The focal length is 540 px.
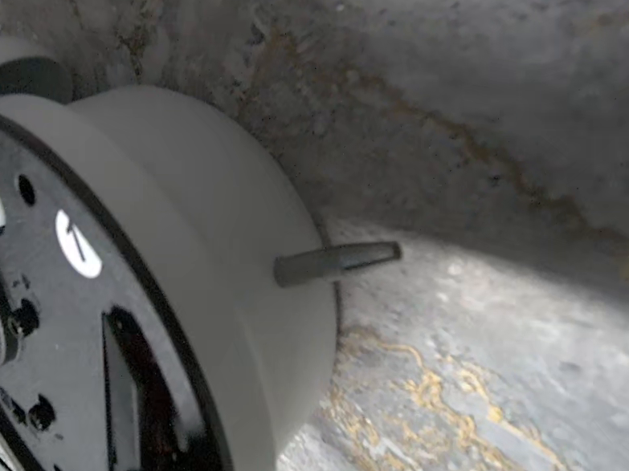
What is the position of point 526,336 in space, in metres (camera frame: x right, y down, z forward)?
(0.036, 0.017, 0.116)

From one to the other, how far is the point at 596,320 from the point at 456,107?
4.0cm

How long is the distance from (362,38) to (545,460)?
8.4 cm

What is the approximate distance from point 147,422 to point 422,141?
6.9 centimetres

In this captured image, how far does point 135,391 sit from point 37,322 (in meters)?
0.039

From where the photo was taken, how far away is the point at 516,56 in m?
0.097

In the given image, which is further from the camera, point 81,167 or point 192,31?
point 192,31

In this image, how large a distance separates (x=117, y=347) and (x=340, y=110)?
6.2 cm

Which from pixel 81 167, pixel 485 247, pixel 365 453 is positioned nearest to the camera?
pixel 81 167

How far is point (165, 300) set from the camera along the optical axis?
3.22 inches

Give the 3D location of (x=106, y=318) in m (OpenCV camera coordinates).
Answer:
(-0.038, 0.014, 0.093)

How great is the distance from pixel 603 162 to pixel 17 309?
0.118 m

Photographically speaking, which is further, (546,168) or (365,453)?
(365,453)

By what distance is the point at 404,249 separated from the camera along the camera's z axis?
0.120m

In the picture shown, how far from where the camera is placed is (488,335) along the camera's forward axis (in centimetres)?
11.9

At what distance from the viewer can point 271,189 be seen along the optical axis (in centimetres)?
11.7

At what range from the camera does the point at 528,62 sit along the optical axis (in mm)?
96

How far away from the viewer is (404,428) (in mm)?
140

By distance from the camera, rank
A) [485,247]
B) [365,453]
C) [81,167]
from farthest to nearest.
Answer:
[365,453], [485,247], [81,167]

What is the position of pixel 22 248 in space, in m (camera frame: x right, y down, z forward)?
(-0.061, 0.003, 0.103)

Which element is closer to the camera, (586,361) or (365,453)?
(586,361)

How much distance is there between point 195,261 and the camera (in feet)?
0.287

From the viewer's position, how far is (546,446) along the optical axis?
0.123 metres
